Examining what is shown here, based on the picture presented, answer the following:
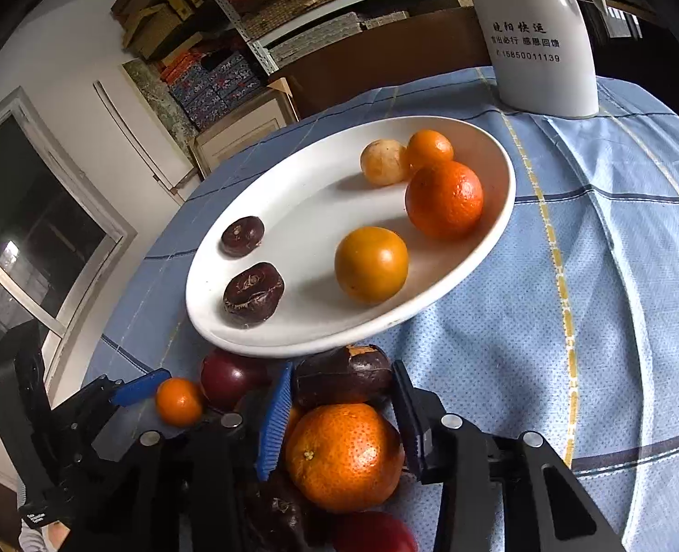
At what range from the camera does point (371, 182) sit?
22.2 cm

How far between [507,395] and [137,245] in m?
1.44

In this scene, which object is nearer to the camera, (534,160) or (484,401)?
(484,401)

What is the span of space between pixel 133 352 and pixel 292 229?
253 mm

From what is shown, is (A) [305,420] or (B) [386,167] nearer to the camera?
(A) [305,420]

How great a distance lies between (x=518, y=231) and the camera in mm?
146

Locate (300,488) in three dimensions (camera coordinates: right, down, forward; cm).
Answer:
(-1.4, 7.6, 7.9)

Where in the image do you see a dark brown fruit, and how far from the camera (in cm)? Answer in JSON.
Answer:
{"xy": [344, 374], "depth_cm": 9.9}

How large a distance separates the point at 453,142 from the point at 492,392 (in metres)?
0.18

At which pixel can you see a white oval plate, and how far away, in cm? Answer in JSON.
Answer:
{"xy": [296, 204], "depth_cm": 27.1}

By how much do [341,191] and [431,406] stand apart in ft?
0.68

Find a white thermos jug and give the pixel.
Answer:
[543,49]

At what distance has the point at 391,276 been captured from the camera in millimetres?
128

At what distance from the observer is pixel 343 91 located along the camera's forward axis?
959 millimetres

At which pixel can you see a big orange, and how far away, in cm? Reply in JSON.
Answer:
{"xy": [346, 456], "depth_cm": 7.8}

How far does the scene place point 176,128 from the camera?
120.6cm

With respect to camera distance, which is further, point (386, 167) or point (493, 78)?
point (493, 78)

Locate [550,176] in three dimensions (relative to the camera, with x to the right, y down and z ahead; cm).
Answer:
(15.7, -7.9, 15.9)

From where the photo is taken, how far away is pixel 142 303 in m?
0.34

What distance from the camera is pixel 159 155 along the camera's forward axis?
1.15 m

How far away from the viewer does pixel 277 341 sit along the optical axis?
0.14 meters
